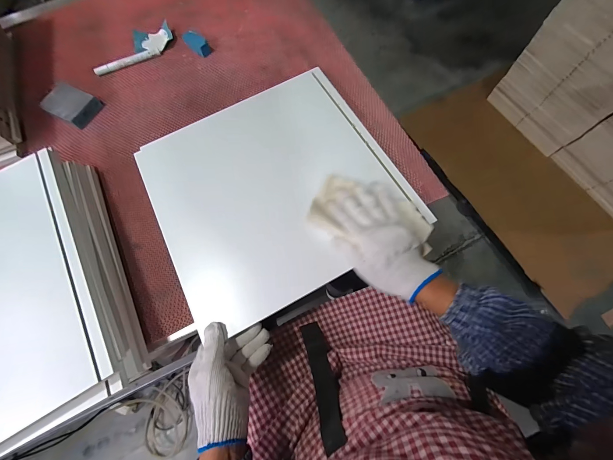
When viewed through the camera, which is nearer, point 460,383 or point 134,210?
point 460,383

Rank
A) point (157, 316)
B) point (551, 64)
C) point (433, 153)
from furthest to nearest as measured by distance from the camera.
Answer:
1. point (433, 153)
2. point (551, 64)
3. point (157, 316)

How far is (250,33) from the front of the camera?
0.588 meters

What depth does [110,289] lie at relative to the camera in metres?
0.380

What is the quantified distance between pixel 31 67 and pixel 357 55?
133.2 cm

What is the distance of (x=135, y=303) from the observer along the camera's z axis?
40.8 cm

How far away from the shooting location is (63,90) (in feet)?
1.845

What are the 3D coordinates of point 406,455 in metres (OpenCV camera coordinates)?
(0.081, 0.181, 0.212)

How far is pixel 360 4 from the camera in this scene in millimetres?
1585

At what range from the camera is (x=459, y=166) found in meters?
1.211

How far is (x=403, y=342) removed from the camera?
441mm

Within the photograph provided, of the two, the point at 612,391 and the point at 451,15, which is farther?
the point at 451,15

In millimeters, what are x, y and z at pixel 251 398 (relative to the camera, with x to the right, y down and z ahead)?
(-84, 260, 408)

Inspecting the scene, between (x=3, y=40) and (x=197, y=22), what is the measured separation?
0.452 meters

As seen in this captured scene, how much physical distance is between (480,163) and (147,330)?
1.324 metres

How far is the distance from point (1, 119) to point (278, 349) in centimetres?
70.6

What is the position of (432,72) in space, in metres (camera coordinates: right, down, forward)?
(0.654, -0.820, 1.369)

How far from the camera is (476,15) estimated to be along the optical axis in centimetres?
151.7

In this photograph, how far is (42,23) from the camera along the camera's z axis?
633 millimetres

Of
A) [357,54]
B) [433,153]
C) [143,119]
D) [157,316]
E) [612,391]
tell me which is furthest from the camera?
[357,54]

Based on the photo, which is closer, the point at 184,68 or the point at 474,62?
the point at 184,68

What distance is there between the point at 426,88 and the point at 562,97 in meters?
0.576

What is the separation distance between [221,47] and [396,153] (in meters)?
0.456
